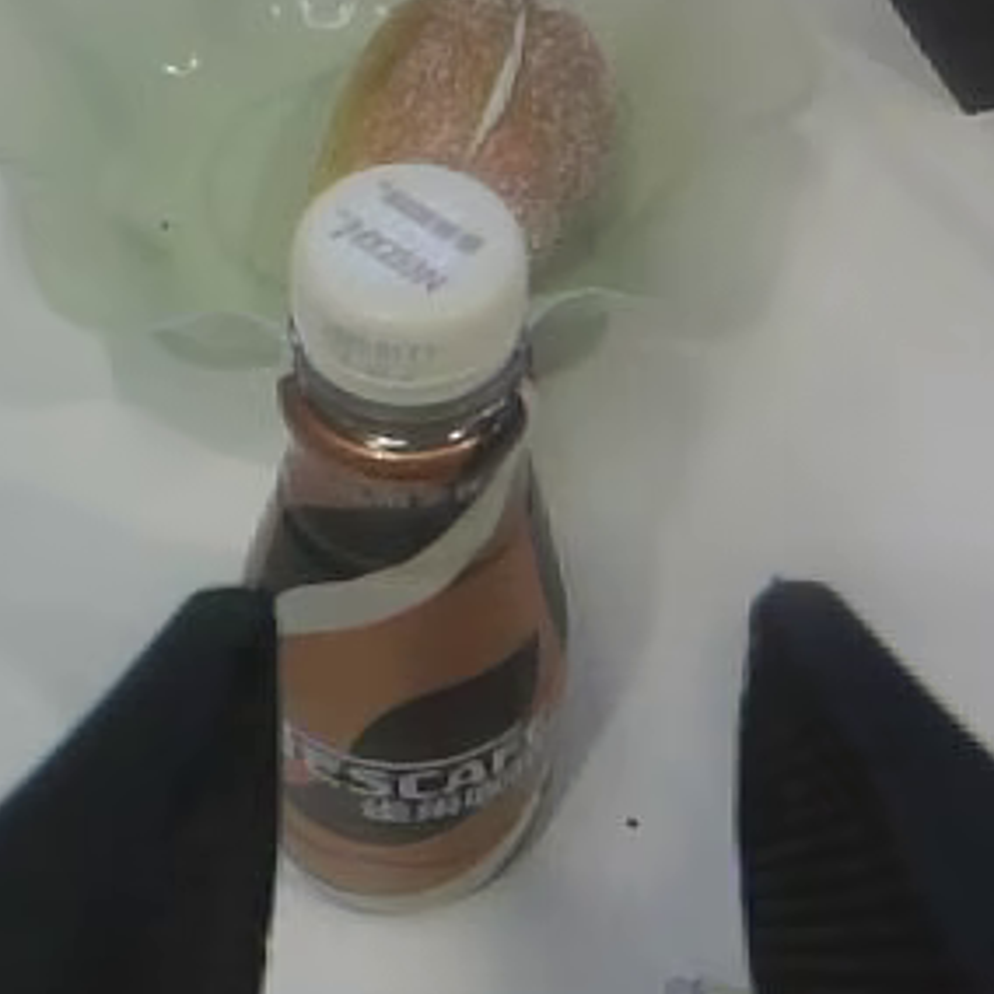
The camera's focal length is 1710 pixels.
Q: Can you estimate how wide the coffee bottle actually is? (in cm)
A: 4.7 cm.
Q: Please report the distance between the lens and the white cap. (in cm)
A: 22.7 cm.
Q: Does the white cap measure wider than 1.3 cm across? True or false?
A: True.
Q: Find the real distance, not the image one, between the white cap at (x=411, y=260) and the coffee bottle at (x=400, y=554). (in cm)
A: 5.2 cm.
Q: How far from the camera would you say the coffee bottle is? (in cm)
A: 25.4 cm.
